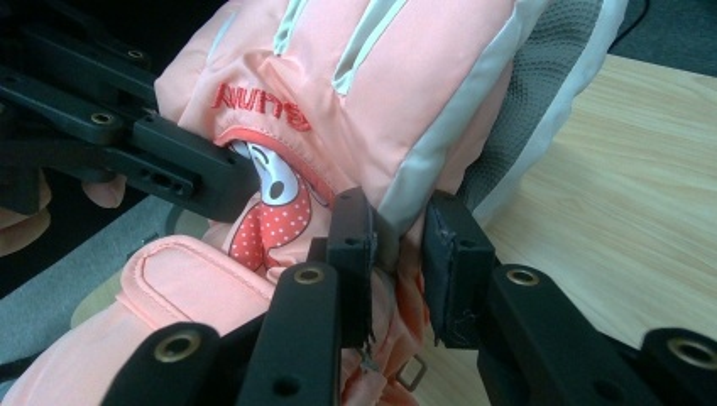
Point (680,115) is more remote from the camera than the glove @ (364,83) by 22.8 centimeters.
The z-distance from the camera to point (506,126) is 12.7 centimeters.
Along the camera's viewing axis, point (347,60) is 9.2 centimeters out.
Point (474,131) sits 10.1 centimeters from the camera.
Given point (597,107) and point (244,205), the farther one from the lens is point (597,107).
